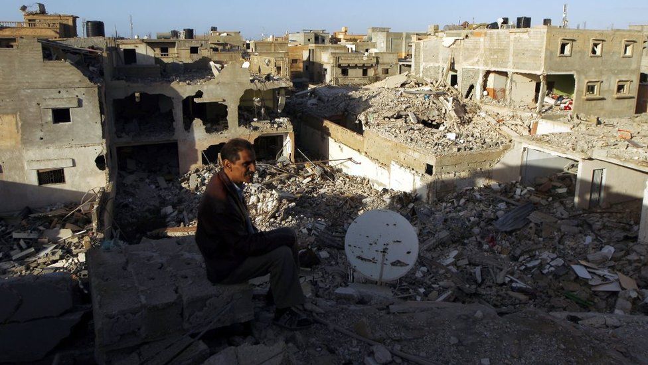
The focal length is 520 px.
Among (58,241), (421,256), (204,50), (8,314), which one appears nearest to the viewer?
(8,314)

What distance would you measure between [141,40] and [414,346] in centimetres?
3201

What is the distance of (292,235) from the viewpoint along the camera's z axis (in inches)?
183

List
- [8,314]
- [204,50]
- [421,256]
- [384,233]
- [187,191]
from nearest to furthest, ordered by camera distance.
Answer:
[8,314] → [384,233] → [421,256] → [187,191] → [204,50]

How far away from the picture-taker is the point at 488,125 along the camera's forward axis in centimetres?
2261

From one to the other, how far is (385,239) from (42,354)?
14.7 ft

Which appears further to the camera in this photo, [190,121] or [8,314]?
[190,121]

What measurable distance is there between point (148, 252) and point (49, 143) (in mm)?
14716

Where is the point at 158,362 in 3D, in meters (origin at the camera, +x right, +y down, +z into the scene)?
(-1.27, 1.38, 4.01)

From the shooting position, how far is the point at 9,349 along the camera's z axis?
4.56 metres

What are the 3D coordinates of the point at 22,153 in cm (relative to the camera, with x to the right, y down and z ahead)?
(-1010, -96, 1756)

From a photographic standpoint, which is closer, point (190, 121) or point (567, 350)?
point (567, 350)

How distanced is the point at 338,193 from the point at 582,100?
42.3ft

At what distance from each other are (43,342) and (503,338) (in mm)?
4106

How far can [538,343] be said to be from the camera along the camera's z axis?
4.71m

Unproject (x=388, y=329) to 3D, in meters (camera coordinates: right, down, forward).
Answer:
(0.59, 1.35, 4.81)

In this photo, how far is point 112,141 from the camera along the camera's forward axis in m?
20.3

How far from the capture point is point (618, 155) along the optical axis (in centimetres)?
1232

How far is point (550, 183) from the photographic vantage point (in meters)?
15.3

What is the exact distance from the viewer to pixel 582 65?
77.7 ft

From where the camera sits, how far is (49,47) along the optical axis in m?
18.8

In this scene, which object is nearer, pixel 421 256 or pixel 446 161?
pixel 421 256

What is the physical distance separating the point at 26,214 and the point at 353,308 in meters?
16.0
